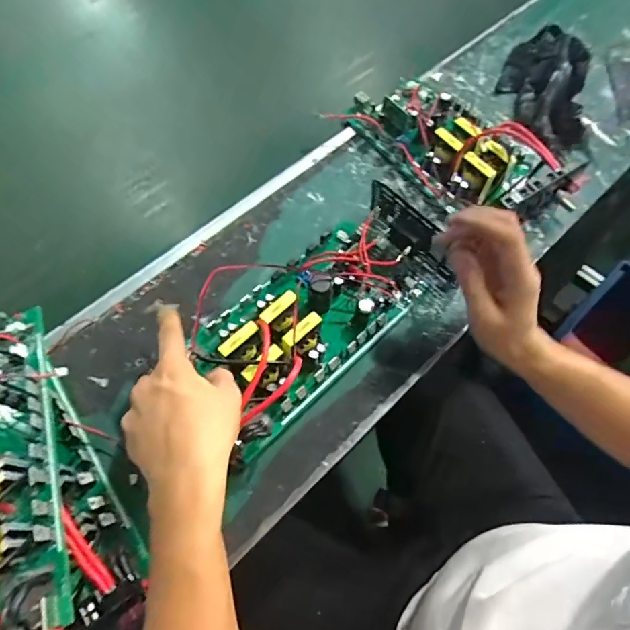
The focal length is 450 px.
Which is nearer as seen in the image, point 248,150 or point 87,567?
point 87,567

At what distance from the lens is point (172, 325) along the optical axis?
380 millimetres

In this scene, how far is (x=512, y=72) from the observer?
2.036 ft

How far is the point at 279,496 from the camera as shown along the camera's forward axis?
0.40 meters

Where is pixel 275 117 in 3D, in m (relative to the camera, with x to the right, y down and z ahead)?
(-0.120, -0.595, 1.370)

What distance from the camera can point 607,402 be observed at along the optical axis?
1.308ft

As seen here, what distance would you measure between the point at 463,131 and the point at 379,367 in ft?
0.98

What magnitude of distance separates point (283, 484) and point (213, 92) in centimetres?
131.8

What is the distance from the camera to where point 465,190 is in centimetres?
51.1

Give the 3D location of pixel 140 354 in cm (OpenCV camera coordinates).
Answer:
(-17.3, 3.9, 45.0)

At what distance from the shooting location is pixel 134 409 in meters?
0.33

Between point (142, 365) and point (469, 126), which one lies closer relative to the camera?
point (142, 365)

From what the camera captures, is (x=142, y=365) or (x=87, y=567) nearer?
(x=87, y=567)

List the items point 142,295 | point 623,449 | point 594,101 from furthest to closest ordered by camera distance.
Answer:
point 594,101
point 142,295
point 623,449

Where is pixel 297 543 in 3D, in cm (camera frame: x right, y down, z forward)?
(-2.1, 28.1, 55.8)

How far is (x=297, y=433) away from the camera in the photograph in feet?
1.36

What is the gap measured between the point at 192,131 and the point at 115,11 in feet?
1.27

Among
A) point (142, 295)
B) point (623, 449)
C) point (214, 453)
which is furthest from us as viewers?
point (142, 295)

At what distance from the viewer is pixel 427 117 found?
538 millimetres

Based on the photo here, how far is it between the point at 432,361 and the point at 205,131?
138.2 centimetres

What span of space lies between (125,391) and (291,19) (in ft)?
2.83

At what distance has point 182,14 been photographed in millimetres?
1150

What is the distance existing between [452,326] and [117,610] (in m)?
0.37
